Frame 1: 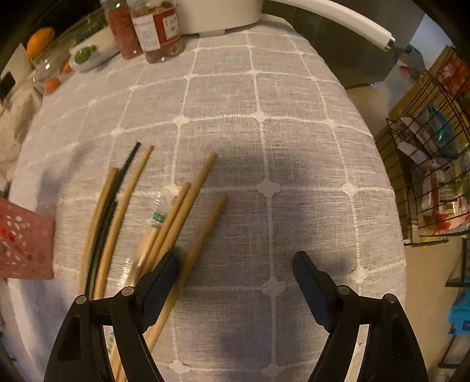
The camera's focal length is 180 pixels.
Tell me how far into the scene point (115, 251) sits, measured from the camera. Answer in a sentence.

Point (115, 251) appears at a camera distance of 0.117 metres.

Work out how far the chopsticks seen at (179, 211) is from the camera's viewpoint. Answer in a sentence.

From where the picture was taken, the chopsticks seen at (179, 211) are about 0.123 metres away.

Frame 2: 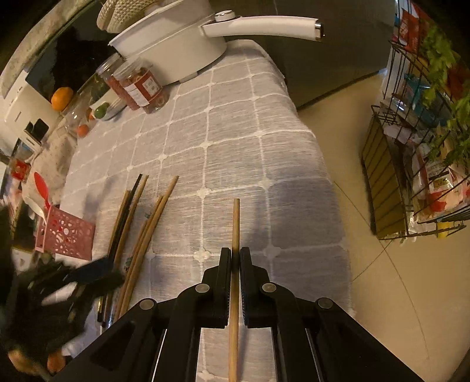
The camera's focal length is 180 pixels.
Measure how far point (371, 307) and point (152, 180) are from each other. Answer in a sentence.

The segment joining point (371, 307) and point (152, 180) has a length of 0.596 metres.

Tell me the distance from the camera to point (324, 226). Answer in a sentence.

Point (324, 226) is at a depth of 0.154 metres.

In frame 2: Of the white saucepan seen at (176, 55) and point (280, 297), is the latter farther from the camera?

No

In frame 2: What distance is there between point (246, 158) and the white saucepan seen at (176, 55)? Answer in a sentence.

A straight line from point (246, 158) to the white saucepan seen at (176, 55) would be 0.258 metres long.

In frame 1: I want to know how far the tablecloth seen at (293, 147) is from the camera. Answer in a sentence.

The camera depth at the tablecloth seen at (293, 147) is 0.138 metres.

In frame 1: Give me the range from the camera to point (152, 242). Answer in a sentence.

Point (152, 242) appears at a camera distance of 0.115 metres.

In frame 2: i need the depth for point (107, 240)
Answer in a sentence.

The camera sees point (107, 240) at a depth of 0.228 metres.

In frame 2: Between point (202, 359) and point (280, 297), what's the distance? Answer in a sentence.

The 3D distance between point (202, 359) and point (280, 297) comes to 0.148 metres.

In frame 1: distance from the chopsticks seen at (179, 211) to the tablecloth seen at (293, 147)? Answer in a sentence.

The actual distance between the chopsticks seen at (179, 211) and the tablecloth seen at (293, 147) is close to 0.103 metres.

